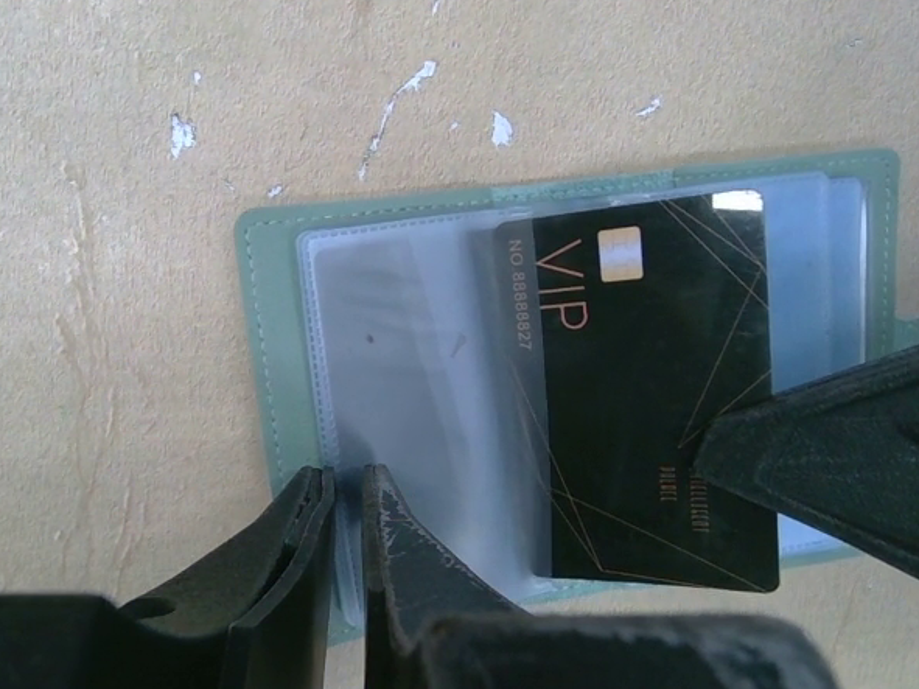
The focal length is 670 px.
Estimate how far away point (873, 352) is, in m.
0.172
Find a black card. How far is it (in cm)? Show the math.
Pixel: (649, 269)
Edge pixels: (631, 206), (658, 582)
Size in pixels = sqrt((658 - 631)^2 + (582 - 206)^2) = 377 px
Real size ≈ 8.4 cm
Depth = focal length * real size / size in pixels = 670 * 8.4 / 377 = 14.9 cm
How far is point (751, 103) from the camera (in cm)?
16.0
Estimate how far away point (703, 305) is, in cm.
14.4
